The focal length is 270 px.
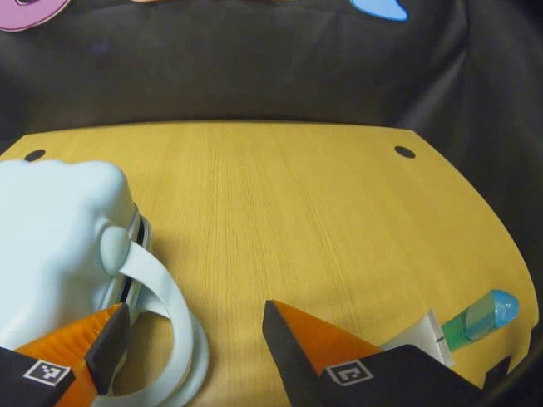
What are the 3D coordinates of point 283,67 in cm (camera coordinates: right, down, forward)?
(4.6, -33.2, 51.5)

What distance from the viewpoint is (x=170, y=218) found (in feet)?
1.12

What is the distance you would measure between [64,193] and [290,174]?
1.190 ft

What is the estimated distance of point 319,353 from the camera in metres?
0.10

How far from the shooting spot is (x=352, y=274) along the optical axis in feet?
1.01

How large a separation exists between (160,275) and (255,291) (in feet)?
0.46

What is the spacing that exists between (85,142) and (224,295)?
1.619 ft

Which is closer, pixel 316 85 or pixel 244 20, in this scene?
pixel 244 20

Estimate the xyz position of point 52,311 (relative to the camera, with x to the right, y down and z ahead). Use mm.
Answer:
(-108, 67, 93)

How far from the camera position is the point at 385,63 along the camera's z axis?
528 mm

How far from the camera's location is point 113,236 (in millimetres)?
144

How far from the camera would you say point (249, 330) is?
23.6 cm

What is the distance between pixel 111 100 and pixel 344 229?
1.849ft

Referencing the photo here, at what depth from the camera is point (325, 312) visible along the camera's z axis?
26.3cm

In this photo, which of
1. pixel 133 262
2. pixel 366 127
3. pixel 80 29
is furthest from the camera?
pixel 366 127

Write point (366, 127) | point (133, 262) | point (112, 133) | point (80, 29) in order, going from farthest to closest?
point (366, 127) > point (112, 133) > point (80, 29) > point (133, 262)

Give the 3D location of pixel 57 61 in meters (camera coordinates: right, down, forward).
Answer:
(-0.434, -0.364, 0.358)

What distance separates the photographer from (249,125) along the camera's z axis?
0.59 metres

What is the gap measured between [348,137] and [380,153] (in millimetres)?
89

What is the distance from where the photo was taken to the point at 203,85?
51.2cm

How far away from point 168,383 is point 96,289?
0.09m

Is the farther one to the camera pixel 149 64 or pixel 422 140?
pixel 422 140

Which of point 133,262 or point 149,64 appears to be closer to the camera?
point 133,262
